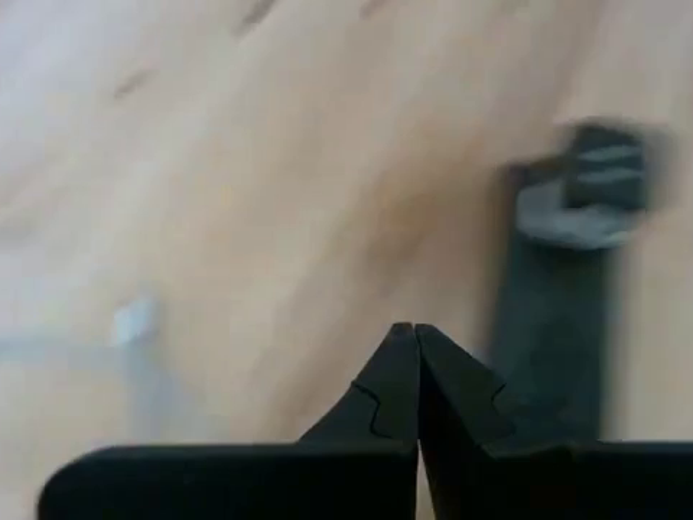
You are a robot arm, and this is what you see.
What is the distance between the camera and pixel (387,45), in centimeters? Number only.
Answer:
27.0
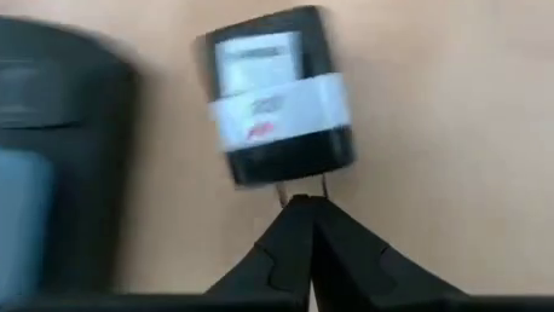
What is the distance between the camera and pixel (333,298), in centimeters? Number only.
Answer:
8.1
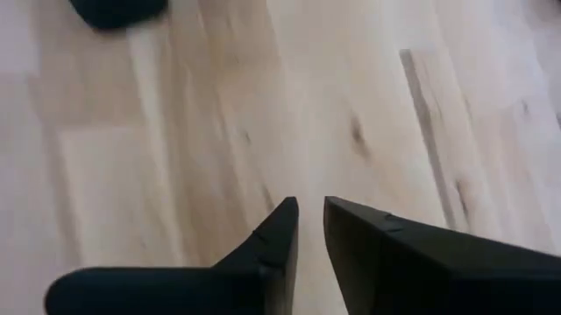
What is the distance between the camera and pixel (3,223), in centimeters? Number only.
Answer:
14.3
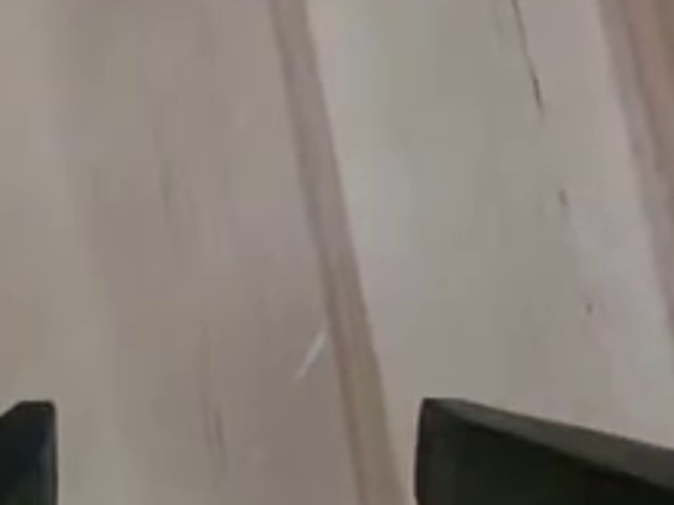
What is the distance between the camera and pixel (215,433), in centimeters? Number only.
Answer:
16.1
